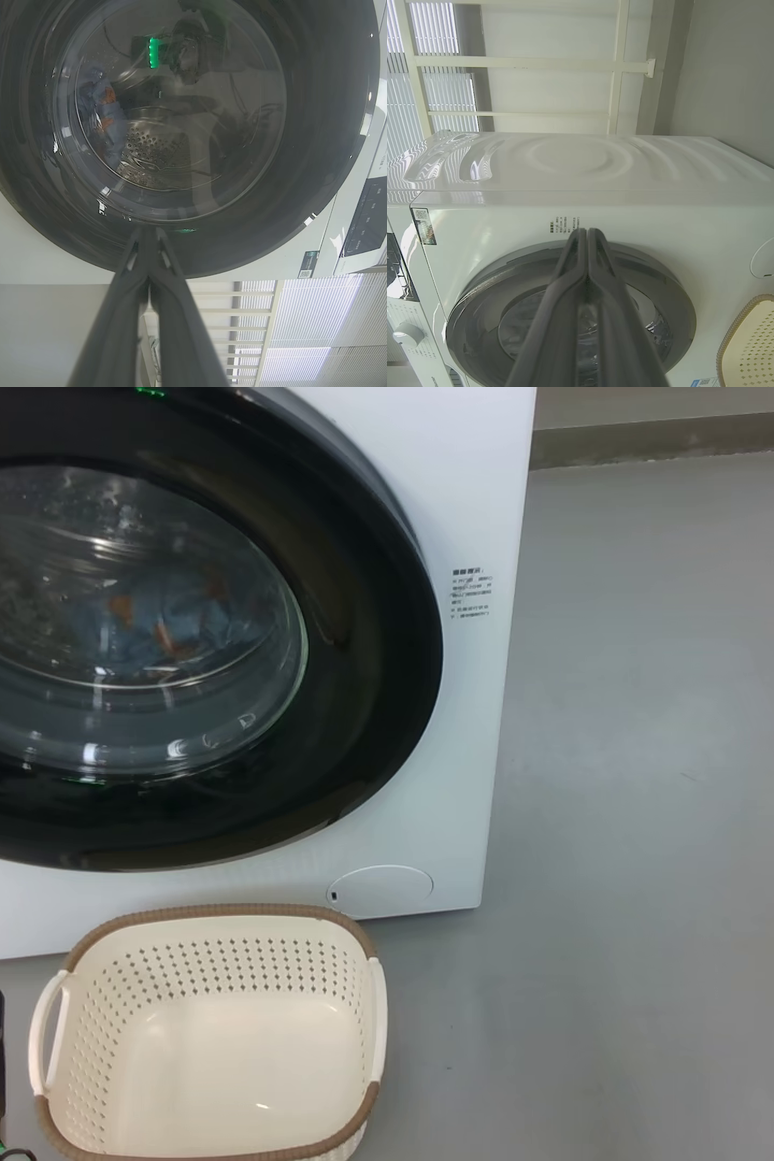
Which sits closer to the camera, the surface at (214, 135) or the surface at (211, 18), in this frame? Answer in a sentence. Answer: The surface at (211, 18) is nearer.
Between the surface at (170, 22) and the surface at (251, 21), how far is it? Measure in mm. Tell me briefly. Answer: About 93 millimeters.
Depth order question: does the surface at (4, 323) come after the surface at (216, 69) going away from the camera? Yes or no? Answer: yes
depth of the surface at (296, 27)
Measure in mm. Tell me briefly. Answer: Close to 290 millimeters.
how far away is the surface at (251, 21) from the camera in this shot
Measure in mm. Tell me briefly. Answer: About 308 millimeters from the camera.
